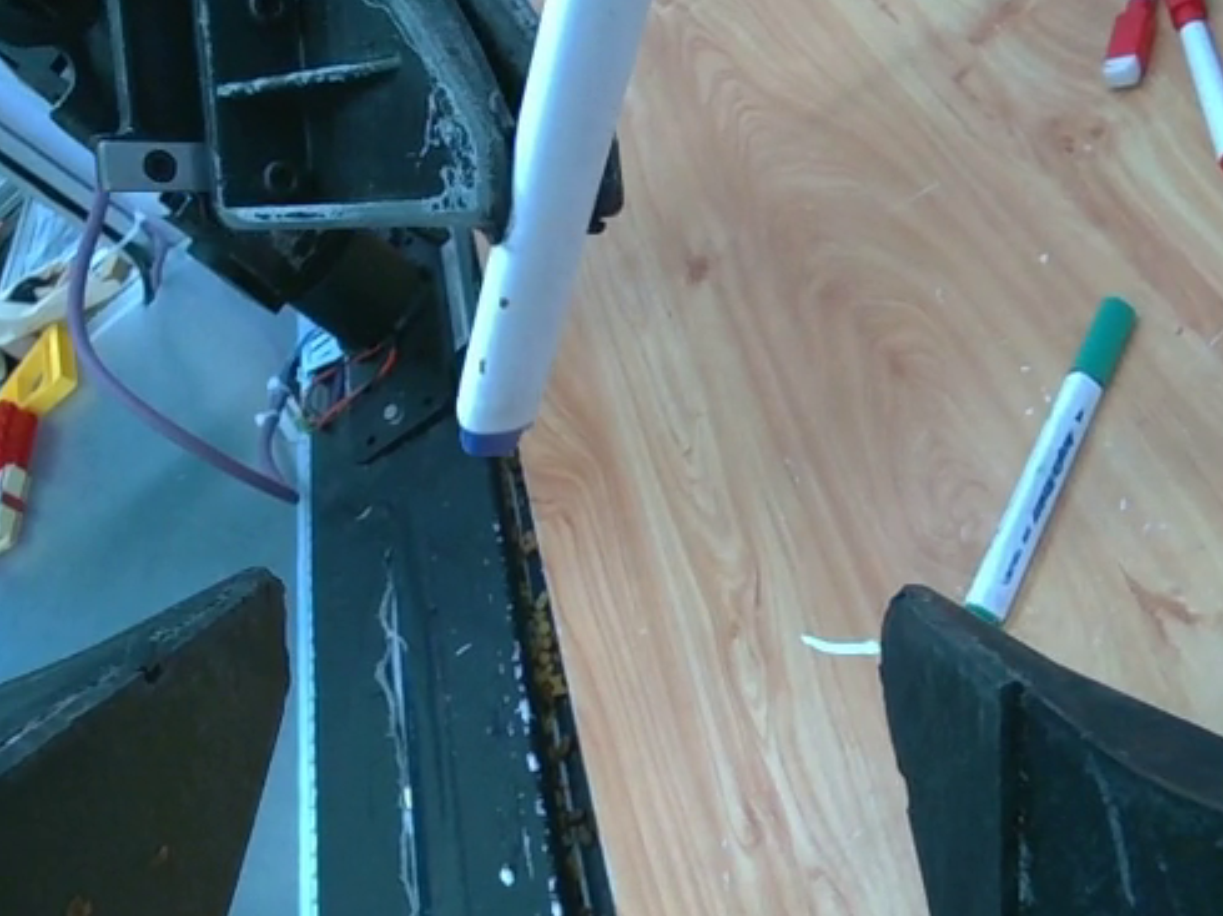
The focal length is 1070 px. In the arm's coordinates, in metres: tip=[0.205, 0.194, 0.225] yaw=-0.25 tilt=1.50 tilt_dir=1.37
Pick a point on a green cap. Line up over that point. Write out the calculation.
Green cap: at (1109, 333)
Going straight down, the gripper lands at: (1010, 907)
Offset right in the picture ≈ 0.070 m
Offset up in the picture ≈ 0.171 m
Picture right, in the arm's axes = (cos(yaw), sin(yaw)) = (cos(-0.25), sin(-0.25)) = (0.969, -0.247)
Picture up, in the arm's axes = (-sin(yaw), cos(yaw)) = (0.247, 0.969)
Move = offset right × picture right + offset up × picture up = 0.070 × (0.969, -0.247) + 0.171 × (0.247, 0.969) = (0.110, 0.148) m
New position = tip + move = (0.205, 0.194) + (0.110, 0.148) = (0.315, 0.342) m
Distance to move = √(0.110² + 0.148²) = 0.184 m
Lined up already (within 0.02 m)? 0.184 ≥ 0.02, so no
